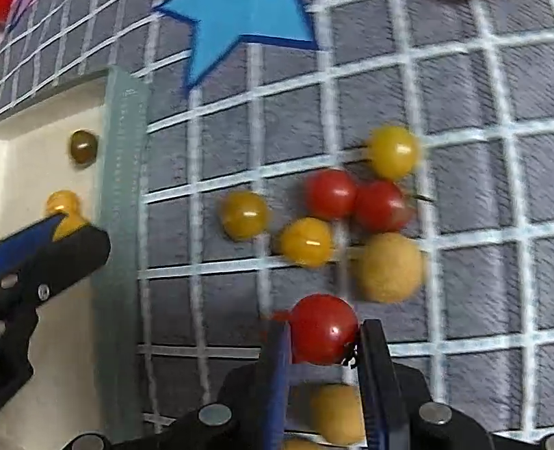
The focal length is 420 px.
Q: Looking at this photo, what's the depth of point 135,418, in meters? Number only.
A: 0.220
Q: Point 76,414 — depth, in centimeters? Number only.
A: 25.3
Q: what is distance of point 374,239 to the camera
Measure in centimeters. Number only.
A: 15.8
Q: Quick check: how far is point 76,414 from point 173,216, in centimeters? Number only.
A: 16.4
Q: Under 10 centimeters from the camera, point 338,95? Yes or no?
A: No
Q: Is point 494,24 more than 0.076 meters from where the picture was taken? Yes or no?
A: Yes
